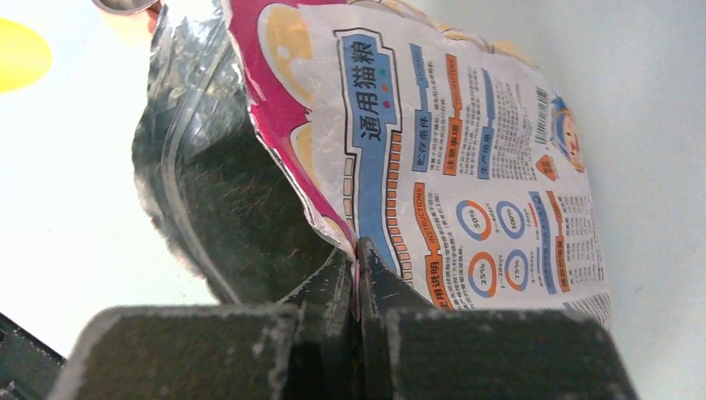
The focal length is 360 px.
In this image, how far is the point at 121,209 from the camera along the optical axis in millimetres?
462

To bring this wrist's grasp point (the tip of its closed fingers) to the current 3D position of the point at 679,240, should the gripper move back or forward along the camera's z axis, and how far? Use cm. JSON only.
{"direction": "forward", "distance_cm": 20.9}

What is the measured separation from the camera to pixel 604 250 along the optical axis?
368 millimetres

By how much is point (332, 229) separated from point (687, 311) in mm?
412

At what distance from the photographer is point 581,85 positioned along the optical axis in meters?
0.397

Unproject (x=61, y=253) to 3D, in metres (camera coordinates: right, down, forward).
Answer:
(-0.388, 0.070, 0.466)

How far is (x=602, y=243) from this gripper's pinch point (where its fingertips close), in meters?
0.339

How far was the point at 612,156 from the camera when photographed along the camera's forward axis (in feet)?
1.248

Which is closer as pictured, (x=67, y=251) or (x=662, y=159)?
(x=662, y=159)

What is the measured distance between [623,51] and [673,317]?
0.938 feet

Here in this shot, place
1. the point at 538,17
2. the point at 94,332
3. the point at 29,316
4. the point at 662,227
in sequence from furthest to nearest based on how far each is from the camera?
the point at 29,316 → the point at 538,17 → the point at 662,227 → the point at 94,332

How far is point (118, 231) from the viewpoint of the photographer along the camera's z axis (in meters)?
0.458

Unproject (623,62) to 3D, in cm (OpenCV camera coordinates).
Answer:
(29.8, -15.3, 39.4)

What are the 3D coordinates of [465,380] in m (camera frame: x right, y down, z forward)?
(0.009, 0.015, 0.030)

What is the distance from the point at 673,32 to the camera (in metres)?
0.391

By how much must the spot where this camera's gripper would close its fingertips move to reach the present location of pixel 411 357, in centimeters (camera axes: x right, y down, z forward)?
(0.6, -0.4, -11.8)

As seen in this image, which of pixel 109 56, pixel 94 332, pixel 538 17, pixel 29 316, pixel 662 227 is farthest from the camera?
pixel 109 56

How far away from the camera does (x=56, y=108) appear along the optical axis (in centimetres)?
50.2

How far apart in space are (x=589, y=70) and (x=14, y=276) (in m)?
0.760

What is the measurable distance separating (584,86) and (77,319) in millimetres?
671

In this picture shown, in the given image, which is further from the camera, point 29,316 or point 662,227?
point 29,316

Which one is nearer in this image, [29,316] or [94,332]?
[94,332]

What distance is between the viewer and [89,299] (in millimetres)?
450

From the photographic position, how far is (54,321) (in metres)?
0.452

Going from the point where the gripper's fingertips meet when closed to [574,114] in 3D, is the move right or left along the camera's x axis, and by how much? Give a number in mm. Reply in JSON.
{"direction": "right", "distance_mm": 242}

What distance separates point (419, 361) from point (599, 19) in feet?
1.687

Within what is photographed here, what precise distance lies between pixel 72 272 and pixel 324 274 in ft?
1.677
